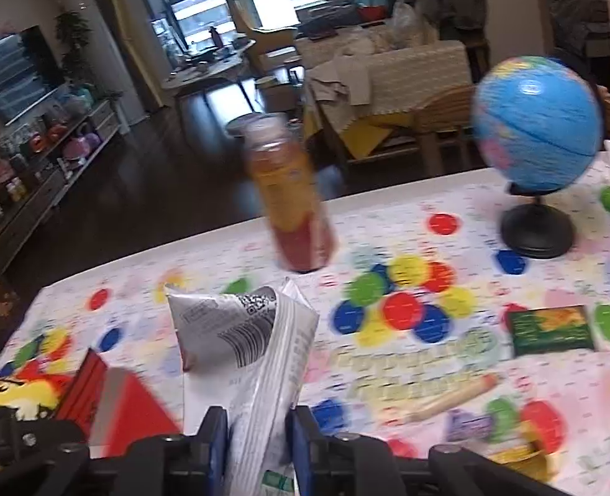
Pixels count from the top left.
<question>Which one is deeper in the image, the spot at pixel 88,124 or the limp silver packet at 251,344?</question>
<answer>the spot at pixel 88,124</answer>
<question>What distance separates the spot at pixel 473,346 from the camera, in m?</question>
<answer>0.399m</answer>
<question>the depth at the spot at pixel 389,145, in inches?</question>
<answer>83.6in</answer>
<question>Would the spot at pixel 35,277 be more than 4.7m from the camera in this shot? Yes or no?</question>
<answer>no</answer>
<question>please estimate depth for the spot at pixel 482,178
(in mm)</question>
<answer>614mm</answer>
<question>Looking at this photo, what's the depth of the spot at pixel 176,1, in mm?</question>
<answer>4355mm</answer>
